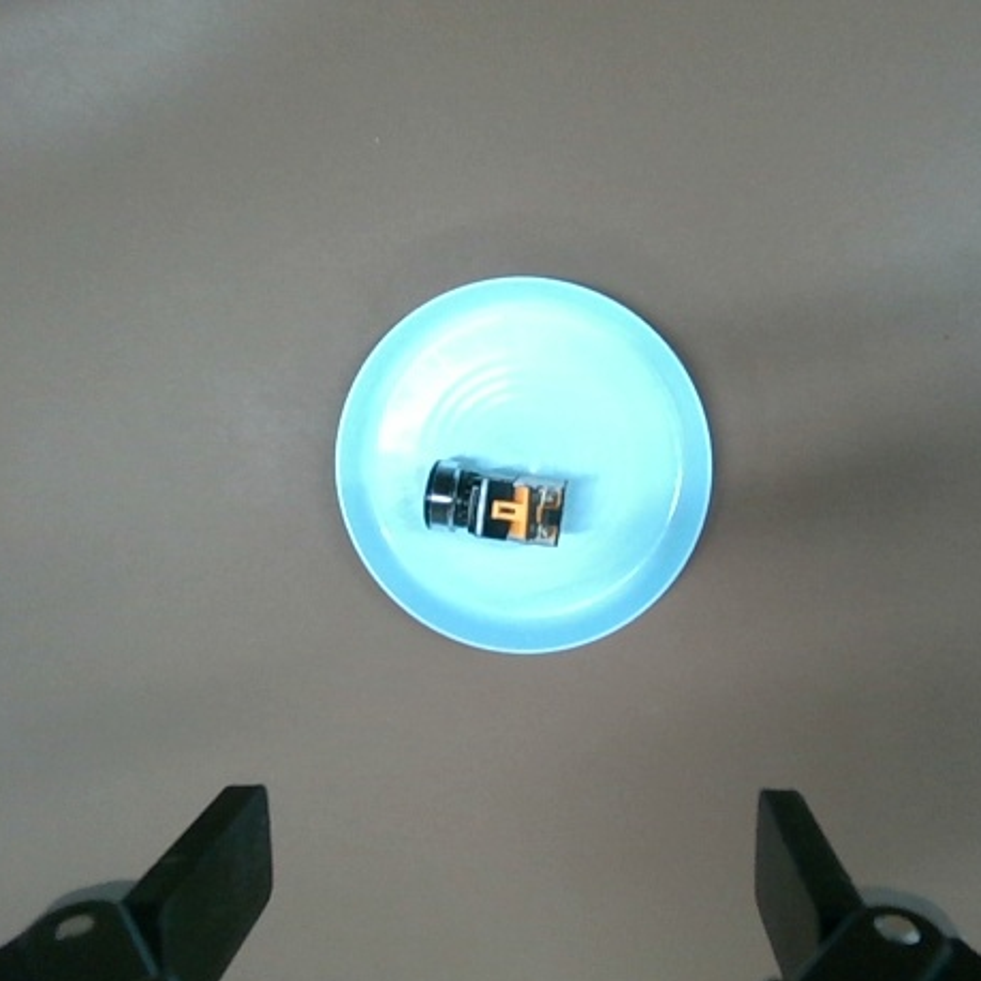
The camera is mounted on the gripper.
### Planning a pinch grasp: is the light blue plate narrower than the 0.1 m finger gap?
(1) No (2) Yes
1

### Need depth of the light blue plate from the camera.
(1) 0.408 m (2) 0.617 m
1

